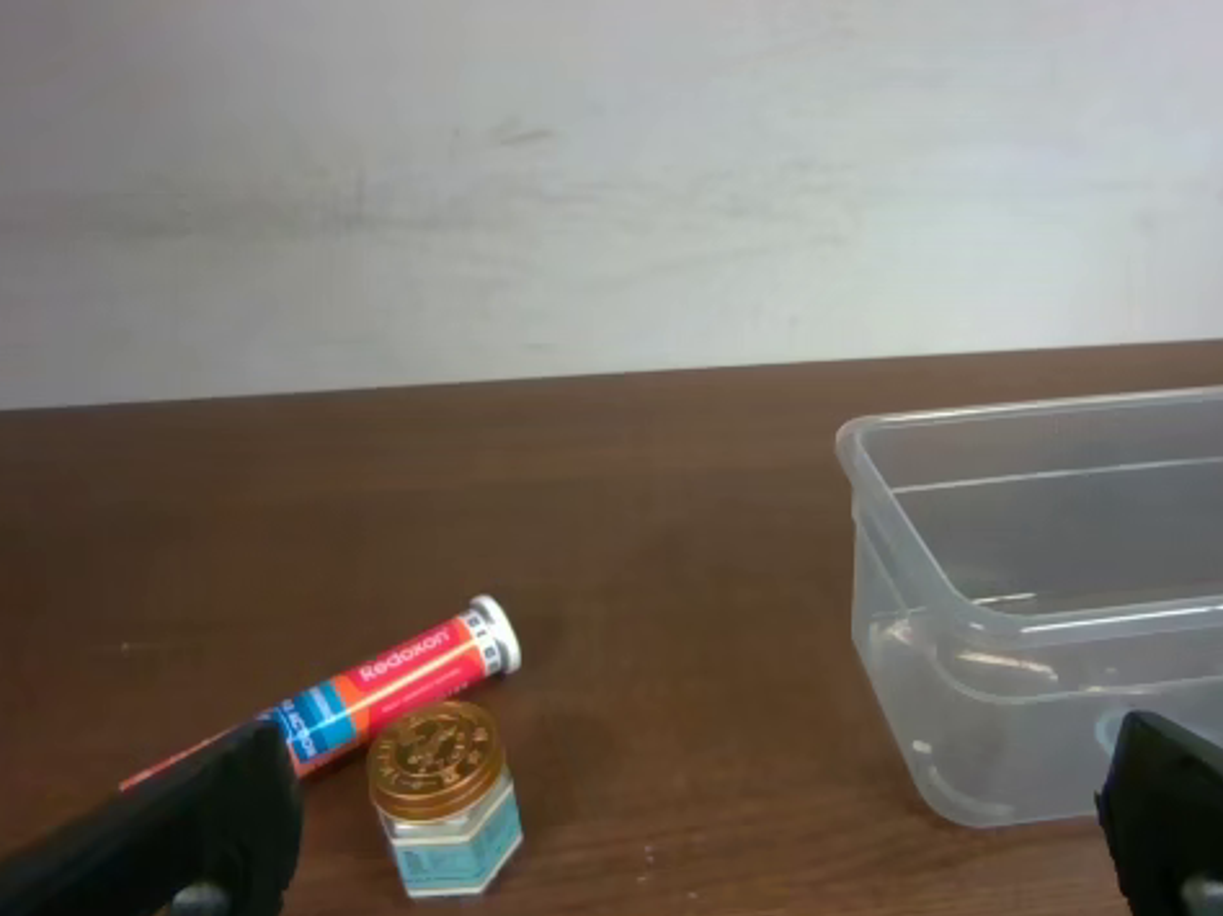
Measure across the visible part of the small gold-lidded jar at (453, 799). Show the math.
Physical size ≈ 3.8 cm
Edge pixels: (383, 823), (510, 781)
Size in pixels = sqrt((510 - 383)^2 + (823 - 781)^2) = 134 px
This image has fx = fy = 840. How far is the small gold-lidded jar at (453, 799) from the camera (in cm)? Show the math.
Depth = focal length * physical size / size in pixels = 840 * 3.8 / 134 = 23.8 cm
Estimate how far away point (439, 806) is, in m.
0.241
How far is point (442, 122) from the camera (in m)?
0.528
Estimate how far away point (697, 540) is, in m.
0.435
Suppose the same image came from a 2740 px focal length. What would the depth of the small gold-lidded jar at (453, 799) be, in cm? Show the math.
Depth = focal length * physical size / size in pixels = 2740 * 3.8 / 134 = 77.7 cm
